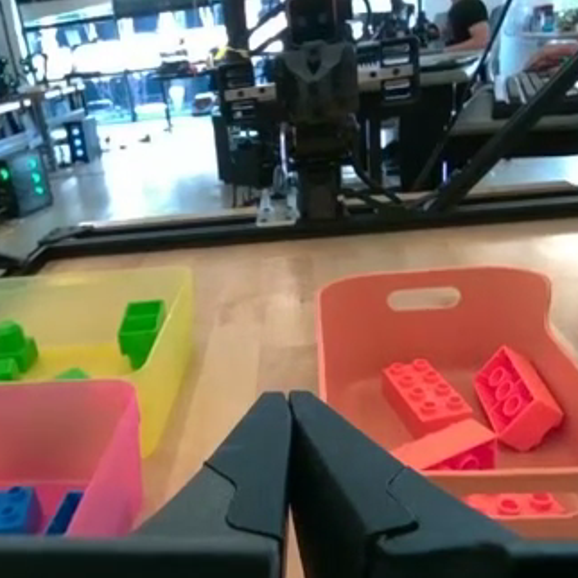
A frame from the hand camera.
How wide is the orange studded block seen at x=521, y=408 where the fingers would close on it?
Probably around 0.035 m.
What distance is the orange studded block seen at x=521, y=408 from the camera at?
Depth: 0.316 m.
